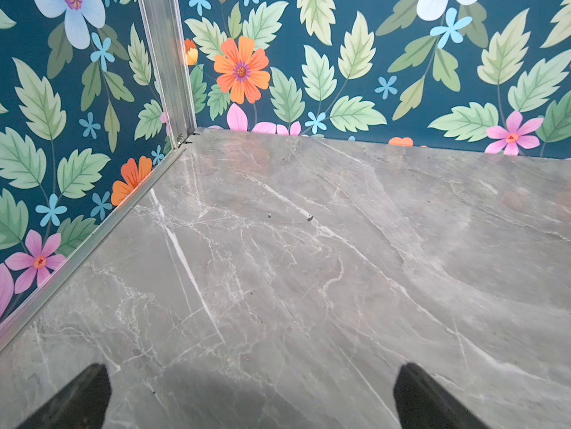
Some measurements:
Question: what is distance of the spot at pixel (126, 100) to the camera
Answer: 37.5 cm

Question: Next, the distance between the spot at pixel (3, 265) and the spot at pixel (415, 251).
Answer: 37.1 cm

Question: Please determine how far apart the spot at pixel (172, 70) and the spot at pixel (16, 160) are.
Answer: 25.3 cm

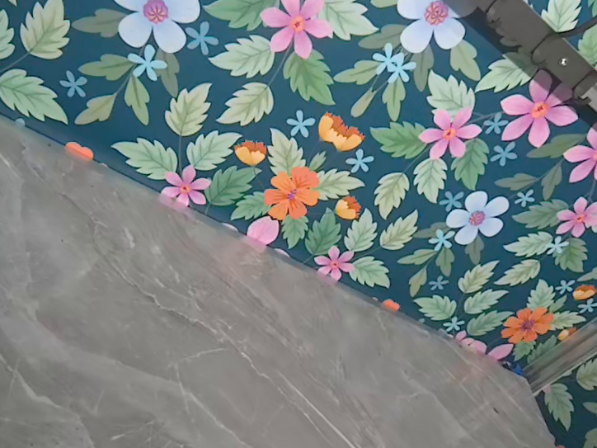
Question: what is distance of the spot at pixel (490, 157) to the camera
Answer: 72.8 cm

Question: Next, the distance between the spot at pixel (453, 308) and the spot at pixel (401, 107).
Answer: 37.1 cm

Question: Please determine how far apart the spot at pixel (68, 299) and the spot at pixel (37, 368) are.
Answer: 7.4 cm

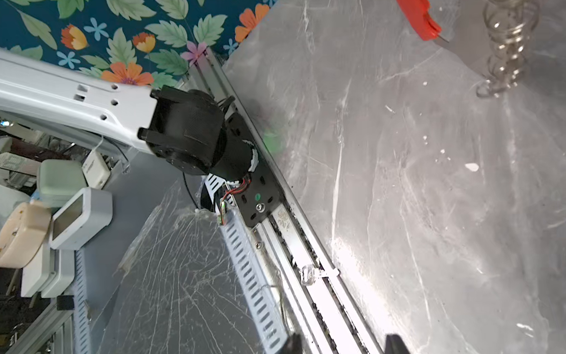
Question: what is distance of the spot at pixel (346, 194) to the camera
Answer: 34.9 cm

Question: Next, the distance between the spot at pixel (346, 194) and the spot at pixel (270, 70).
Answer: 27.7 cm

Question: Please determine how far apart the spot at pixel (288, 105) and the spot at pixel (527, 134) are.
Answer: 32.7 cm

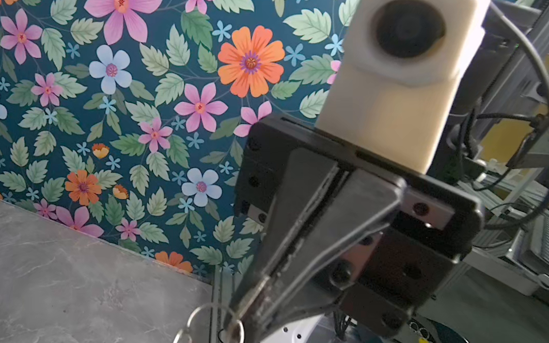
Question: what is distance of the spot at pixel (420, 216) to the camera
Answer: 17.4 cm

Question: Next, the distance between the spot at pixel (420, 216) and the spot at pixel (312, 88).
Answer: 54.4 cm

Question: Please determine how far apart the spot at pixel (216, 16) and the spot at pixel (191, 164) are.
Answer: 27.8 cm

